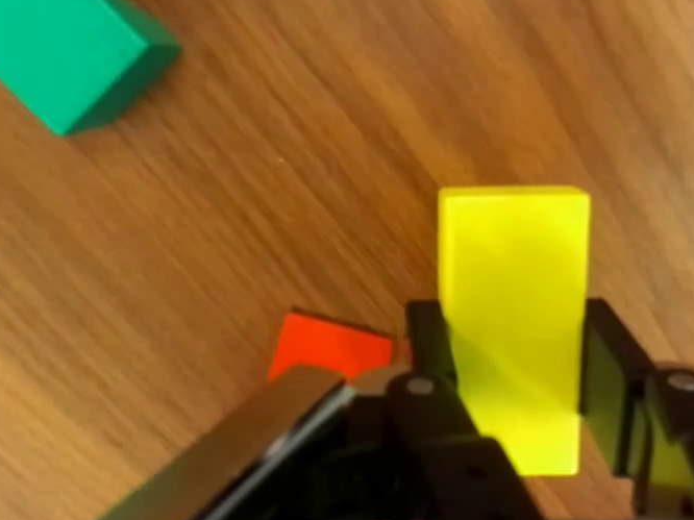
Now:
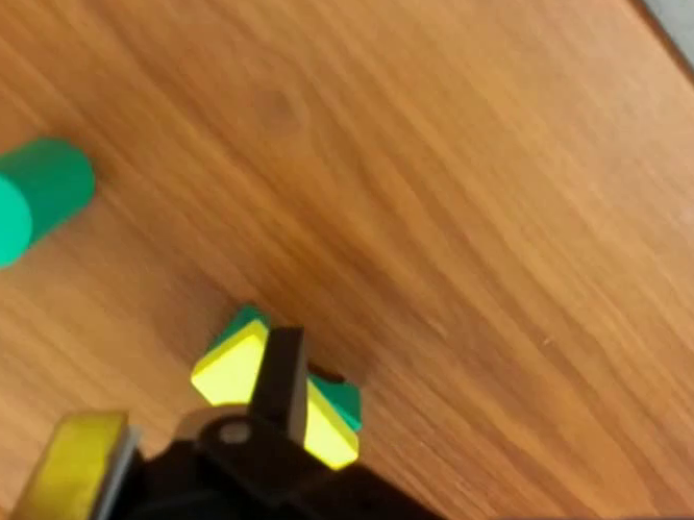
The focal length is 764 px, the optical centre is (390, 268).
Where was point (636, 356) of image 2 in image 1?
[652, 29]
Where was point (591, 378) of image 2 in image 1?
[573, 63]
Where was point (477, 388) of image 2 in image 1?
[382, 57]
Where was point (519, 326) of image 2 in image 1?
out of view
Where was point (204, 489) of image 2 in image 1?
on the gripper
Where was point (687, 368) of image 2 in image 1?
out of view
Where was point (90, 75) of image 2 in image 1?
out of view
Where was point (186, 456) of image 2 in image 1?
on the gripper
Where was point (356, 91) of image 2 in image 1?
out of view
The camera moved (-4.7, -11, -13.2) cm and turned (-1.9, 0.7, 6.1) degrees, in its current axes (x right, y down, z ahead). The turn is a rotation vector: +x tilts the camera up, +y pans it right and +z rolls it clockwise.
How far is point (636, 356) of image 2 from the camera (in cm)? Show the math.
Match in image 1: (652, 29)
Lens distortion: small
With the camera's turn undone = (652, 29) rotated by (1.9, -0.7, -6.1) degrees = (616, -24)
Disparity in y = -24 - 356 = -380 px
Pixels from centre = -24 - 268 = -292 px
Depth = (focal length * move down - pixels from centre * move ahead) / disparity = (764 * (-11) - (-292) * (-13.2)) / (-380) = (-8404 - 3854.4) / (-380) = -12258.4 / (-380) = 32.3 cm
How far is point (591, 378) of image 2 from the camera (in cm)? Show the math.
Match in image 1: (573, 63)
Lens distortion: small
With the camera's turn undone = (573, 63) rotated by (1.9, -0.7, -6.1) degrees = (541, 18)
Disparity in y = 18 - 378 = -360 px
Pixels from centre = 18 - 268 = -250 px
Depth = (focal length * move down - pixels from centre * move ahead) / disparity = (764 * (-11) - (-250) * (-13.2)) / (-360) = (-8404 - 3300) / (-360) = -11704 / (-360) = 32.5 cm
